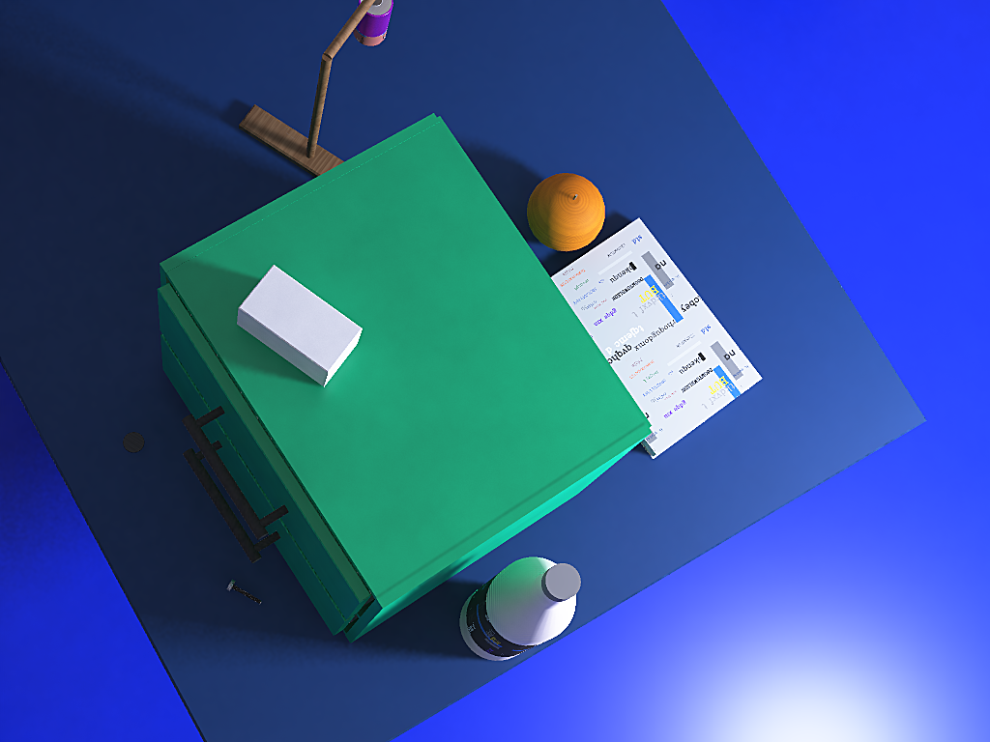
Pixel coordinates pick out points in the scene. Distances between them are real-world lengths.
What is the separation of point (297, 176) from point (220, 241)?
344 millimetres

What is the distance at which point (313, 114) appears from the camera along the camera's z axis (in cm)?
156.7

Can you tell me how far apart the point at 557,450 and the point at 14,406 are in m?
1.095

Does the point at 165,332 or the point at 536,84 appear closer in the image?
the point at 165,332

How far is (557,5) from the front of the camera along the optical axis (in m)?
1.786

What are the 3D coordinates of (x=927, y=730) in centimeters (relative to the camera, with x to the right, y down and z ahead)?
(63.2, 52.6, 228.9)

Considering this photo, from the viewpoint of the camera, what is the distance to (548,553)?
1.613m

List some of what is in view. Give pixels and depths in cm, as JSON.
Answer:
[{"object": "bottle", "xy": [520, 608], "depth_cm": 136.9}, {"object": "block", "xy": [298, 326], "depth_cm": 128.8}]

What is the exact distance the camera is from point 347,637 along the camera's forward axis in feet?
5.072

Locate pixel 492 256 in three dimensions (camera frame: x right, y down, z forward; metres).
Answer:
(-0.002, -0.101, 1.386)

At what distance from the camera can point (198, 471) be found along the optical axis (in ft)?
4.895

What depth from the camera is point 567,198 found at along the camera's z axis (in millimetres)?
1639

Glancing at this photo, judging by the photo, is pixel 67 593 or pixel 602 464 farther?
pixel 67 593

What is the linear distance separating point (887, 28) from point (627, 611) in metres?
1.079

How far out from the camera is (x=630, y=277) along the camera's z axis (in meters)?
1.693

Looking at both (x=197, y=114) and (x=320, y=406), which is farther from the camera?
(x=197, y=114)

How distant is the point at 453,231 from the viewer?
138.6cm

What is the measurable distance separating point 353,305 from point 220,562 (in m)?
0.350
